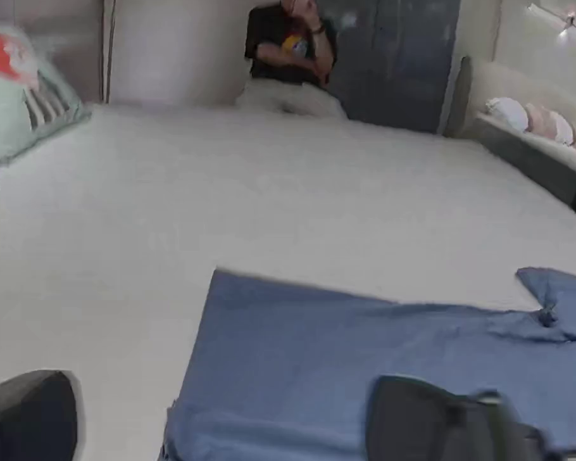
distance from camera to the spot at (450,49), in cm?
approx. 262.7 cm

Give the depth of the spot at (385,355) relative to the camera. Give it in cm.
approx. 33.5 cm

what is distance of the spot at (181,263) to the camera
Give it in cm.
approx. 41.4 cm

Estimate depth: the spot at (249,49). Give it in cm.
approx. 159.0 cm

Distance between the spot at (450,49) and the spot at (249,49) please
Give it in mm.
approx. 1996 mm

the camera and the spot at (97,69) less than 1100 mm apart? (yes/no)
no

